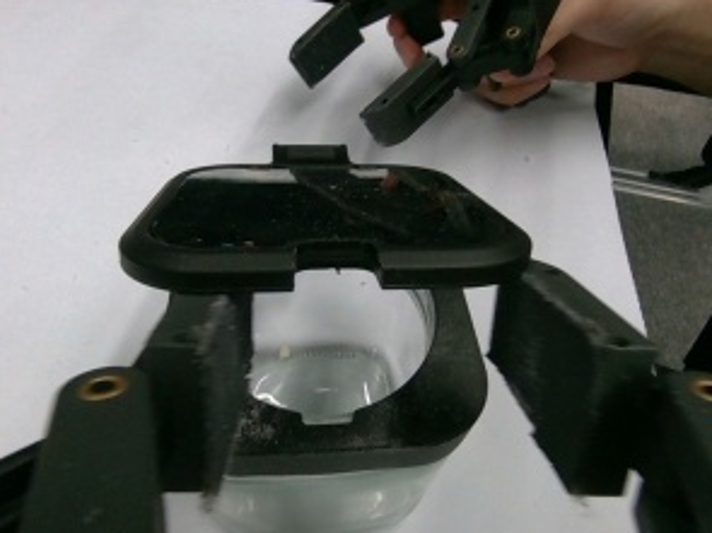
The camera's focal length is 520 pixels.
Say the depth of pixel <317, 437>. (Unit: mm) about 107 millimeters
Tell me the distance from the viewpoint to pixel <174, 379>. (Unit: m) about 0.069 meters
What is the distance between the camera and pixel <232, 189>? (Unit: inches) about 4.4 inches
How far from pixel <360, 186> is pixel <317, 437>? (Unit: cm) about 5.4 centimeters
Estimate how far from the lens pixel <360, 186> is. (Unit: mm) about 116 millimeters
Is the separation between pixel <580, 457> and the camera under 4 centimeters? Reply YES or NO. NO
